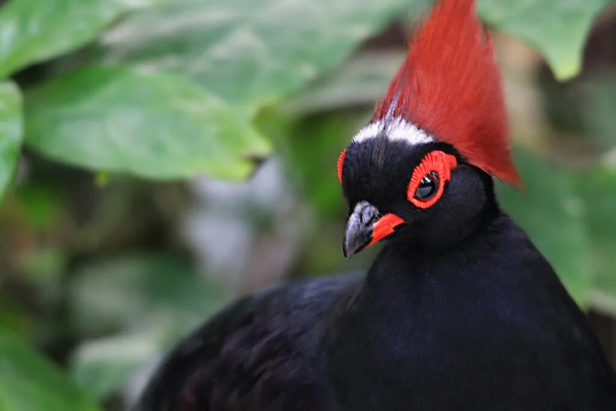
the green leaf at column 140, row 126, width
Approximately 0.040 m.
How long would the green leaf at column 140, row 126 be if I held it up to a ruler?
Approximately 0.100 m.
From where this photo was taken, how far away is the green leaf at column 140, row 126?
Approximately 0.510 m.
